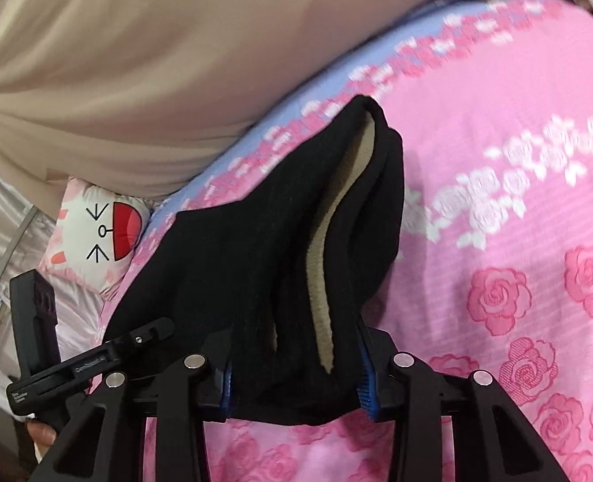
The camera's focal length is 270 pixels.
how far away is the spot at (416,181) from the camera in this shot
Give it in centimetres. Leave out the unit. 19
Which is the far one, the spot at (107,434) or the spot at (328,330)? spot at (328,330)
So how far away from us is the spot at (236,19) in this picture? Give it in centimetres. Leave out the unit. 30
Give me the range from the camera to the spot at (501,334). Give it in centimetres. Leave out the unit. 10
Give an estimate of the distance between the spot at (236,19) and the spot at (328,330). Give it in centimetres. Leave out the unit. 43
